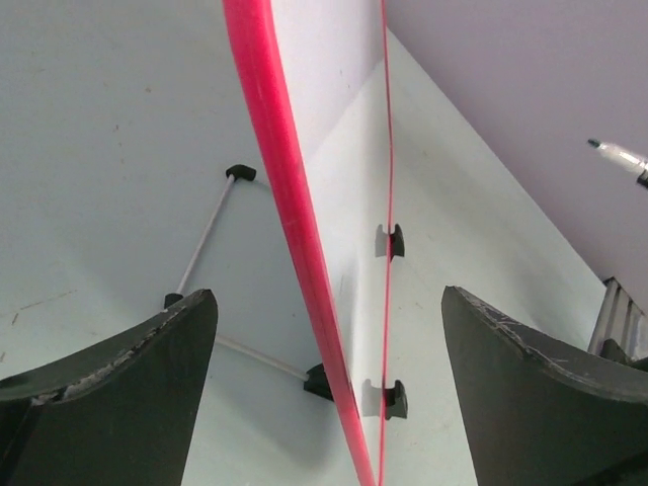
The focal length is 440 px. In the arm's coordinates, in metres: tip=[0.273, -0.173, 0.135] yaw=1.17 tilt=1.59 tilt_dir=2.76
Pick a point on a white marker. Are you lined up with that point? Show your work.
White marker: at (638, 164)
Where the gripper would land if lowered vertically: (328, 299)
Error right in the image: about 0.160 m
Error up in the image: about 0.109 m
Image right, in the arm's axes = (cos(yaw), sin(yaw)) = (cos(1.17), sin(1.17)) = (0.390, 0.921)
Image up, in the arm's axes = (-sin(yaw), cos(yaw)) = (-0.921, 0.390)
Move = error right * image right + error up * image up = 0.160 * (0.390, 0.921) + 0.109 * (-0.921, 0.390) = (-0.038, 0.190) m
Target = tip + move = (0.273, -0.173) + (-0.038, 0.190) = (0.235, 0.017) m
Length of the move = sqrt((-0.038)^2 + 0.190^2) = 0.194 m
Lined up (within 0.02 m)? 0.194 >= 0.02, so no
